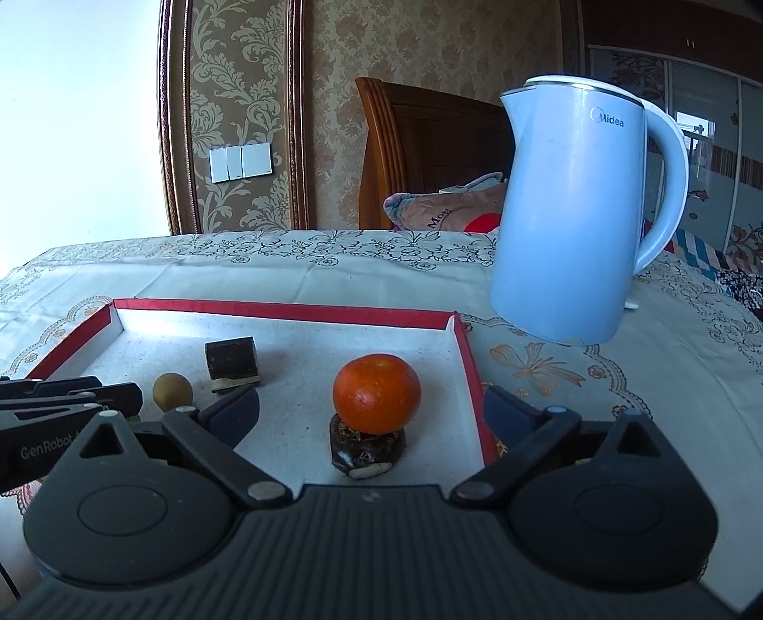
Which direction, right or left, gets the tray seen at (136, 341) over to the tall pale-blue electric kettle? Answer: Right
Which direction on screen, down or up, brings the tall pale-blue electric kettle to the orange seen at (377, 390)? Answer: Down
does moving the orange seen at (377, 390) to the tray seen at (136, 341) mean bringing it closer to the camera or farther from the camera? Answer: Farther
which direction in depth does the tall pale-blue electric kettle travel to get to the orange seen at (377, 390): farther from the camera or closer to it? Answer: Closer
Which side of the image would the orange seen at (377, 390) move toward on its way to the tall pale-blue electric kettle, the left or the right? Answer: Right
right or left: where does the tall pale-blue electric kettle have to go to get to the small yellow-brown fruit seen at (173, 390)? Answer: Left
